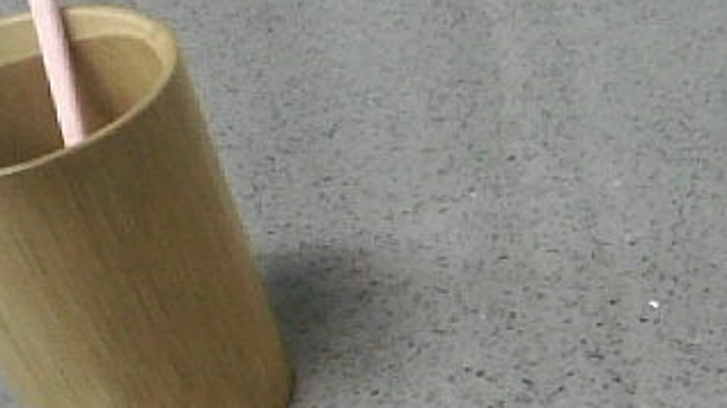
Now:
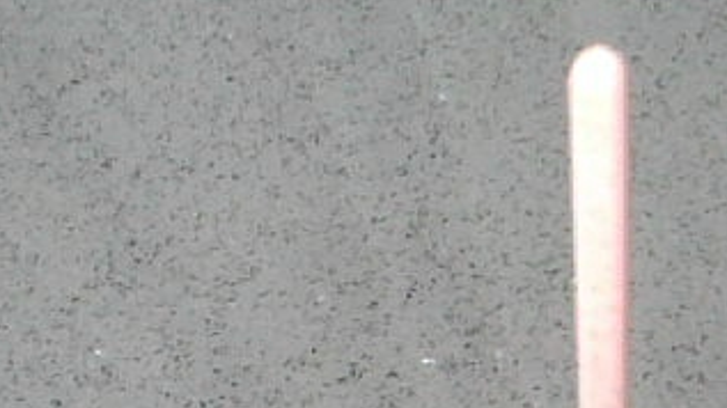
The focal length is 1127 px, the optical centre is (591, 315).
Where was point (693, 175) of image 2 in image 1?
[219, 53]
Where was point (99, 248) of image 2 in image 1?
out of view
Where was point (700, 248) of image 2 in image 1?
[225, 87]
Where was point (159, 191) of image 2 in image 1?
out of view
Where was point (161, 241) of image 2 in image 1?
out of view
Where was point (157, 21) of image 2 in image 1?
out of view
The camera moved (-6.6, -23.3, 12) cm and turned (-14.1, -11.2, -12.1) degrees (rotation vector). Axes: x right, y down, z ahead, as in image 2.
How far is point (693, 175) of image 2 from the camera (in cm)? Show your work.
Same point in image 1: (219, 53)
Lens distortion: small
Corrected for the turn = (219, 53) rotated by (14.1, 11.2, 12.1) degrees = (522, -300)
Shift in y = -300 − 175 = -475 px
Pixels from centre = -300 − 315 = -615 px
Depth = (focal length × move down − pixels from centre × move ahead) / shift = (1127 × (-23.3) − (-615) × 12) / (-475) = (-26259.1 − (-7380)) / (-475) = -18879.1 / (-475) = 39.7 cm
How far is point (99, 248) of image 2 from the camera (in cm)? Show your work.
Same point in image 1: out of view, so can't triangulate
Depth ≈ 39.9 cm
